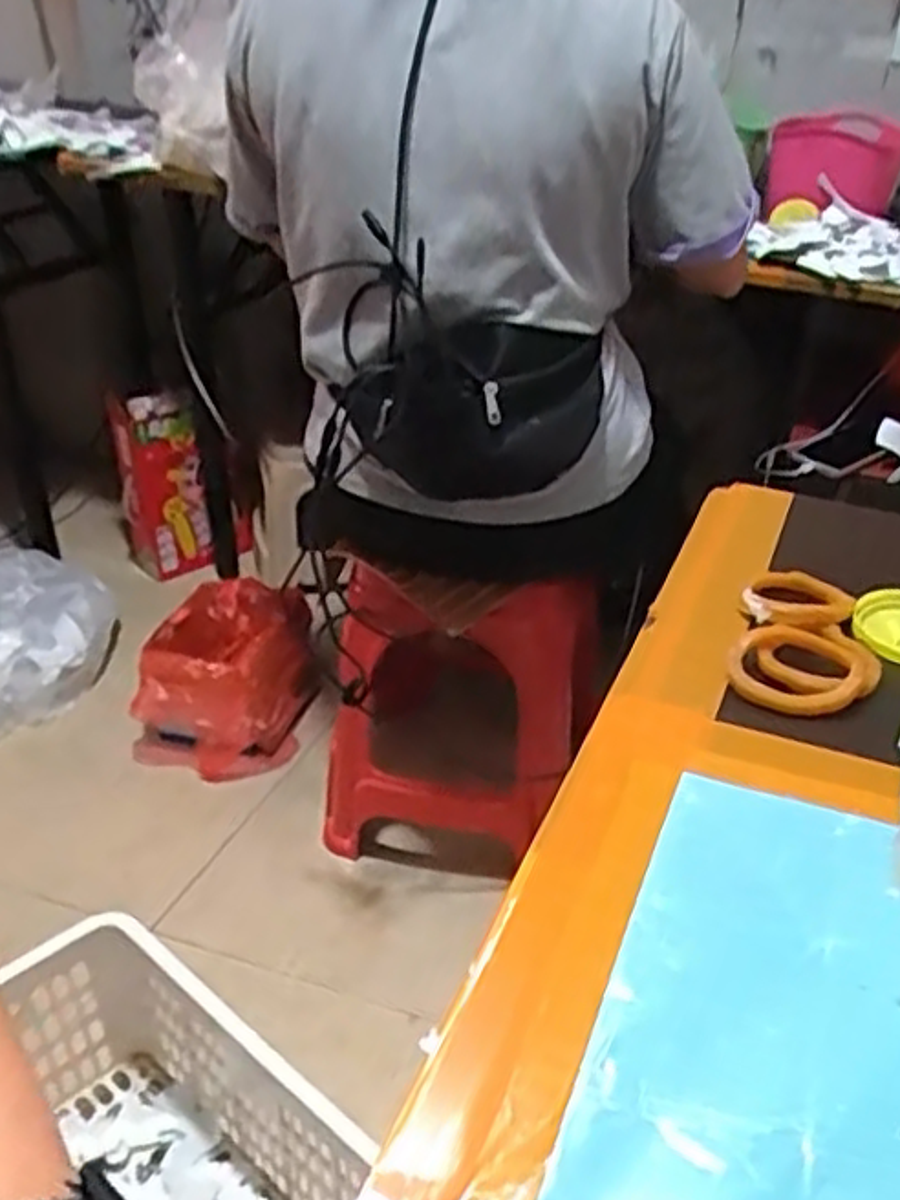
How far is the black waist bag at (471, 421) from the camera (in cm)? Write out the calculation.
Edges: (339, 402), (602, 402)
True size ≈ 26.1 cm
Size in pixels = 602 − 339 = 263 px
Focal length ≈ 1030 px
Depth = focal length × true size / size in pixels = 1030 × 26.1 / 263 = 102.2 cm
